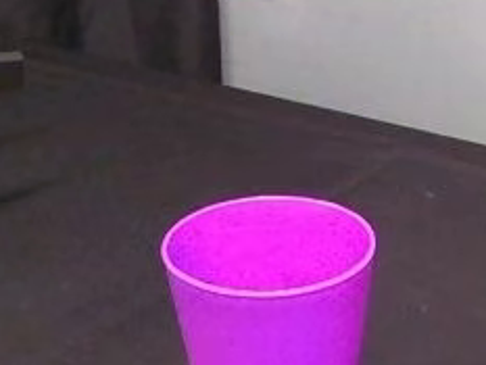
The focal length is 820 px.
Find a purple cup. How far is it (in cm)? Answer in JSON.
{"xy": [268, 270], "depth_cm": 28.1}
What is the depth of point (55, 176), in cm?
50.3
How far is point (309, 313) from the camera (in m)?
0.22
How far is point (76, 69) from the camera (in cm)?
71.7
